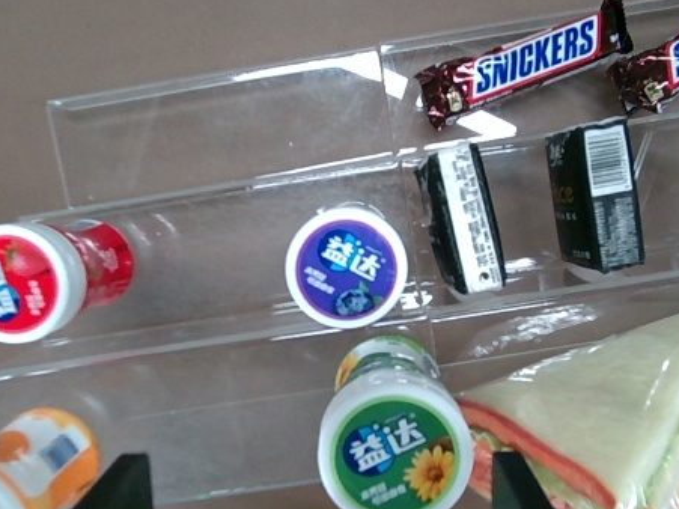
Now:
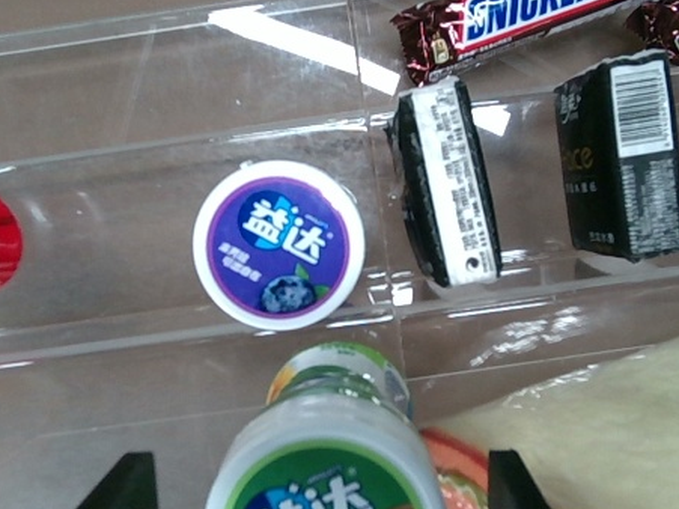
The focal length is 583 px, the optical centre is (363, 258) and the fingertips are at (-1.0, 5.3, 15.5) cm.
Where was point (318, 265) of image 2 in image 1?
[375, 282]
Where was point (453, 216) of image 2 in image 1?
[470, 241]
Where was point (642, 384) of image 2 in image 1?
[605, 361]
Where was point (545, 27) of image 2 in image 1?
[539, 81]
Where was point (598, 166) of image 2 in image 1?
[577, 201]
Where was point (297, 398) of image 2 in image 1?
[367, 373]
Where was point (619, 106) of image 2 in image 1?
[591, 158]
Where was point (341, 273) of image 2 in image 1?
[391, 286]
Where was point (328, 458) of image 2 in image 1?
[396, 407]
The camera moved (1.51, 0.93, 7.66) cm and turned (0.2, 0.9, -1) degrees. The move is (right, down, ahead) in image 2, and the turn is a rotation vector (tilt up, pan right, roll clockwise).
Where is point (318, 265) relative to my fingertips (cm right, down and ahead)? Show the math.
Same point in image 1: (375, 282)
Lens distortion: small
Corrected for the turn = (375, 282) rotated by (-0.2, -0.9, 1) degrees = (365, 284)
Disparity in x = 365 - 318 = 47 px
Pixels from centre = 365 - 363 = 2 px
Depth = (focal length * move right - pixels from centre * move ahead) / disparity = (583 * 1.51 - 2 * 7.66) / 47 = (880.33 - 15.32) / 47 = 865.01 / 47 = 18.4 cm
Right of the camera = (x - centre x) * depth / focal length = (318 - 363) * 18.4 / 583 = -1.4 cm
Down from the camera = (y - centre y) * depth / focal length = (265 - 258) * 18.4 / 583 = 0.2 cm
From the fingertips = (right, down, depth) - fingertips = (-1.4, 0.2, 18.4) - (-1.0, 5.3, 15.5) = (-0.4, -5.1, 2.9) cm
Between the fingers? no
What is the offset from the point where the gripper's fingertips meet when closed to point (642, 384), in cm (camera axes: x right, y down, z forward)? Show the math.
Same point in image 1: (605, 361)
Lens distortion: small
Corrected for the turn = (605, 361) rotated by (-0.2, -0.9, 1) degrees = (593, 367)
Disparity in x = 593 - 642 = -49 px
Pixels from centre = 593 - 363 = 230 px
Depth = (focal length * move right - pixels from centre * move ahead) / disparity = (583 * 1.51 - 230 * 7.66) / (-49) = (880.33 - 1761.8) / (-49) = -881.47 / (-49) = 18.0 cm
Right of the camera = (x - centre x) * depth / focal length = (642 - 363) * 18.0 / 583 = 8.6 cm
Down from the camera = (y - centre y) * depth / focal length = (384 - 258) * 18.0 / 583 = 3.9 cm
From the fingertips = (right, down, depth) - fingertips = (8.6, 3.9, 18.0) - (-1.0, 5.3, 15.5) = (9.6, -1.4, 2.5) cm
Between the fingers? no
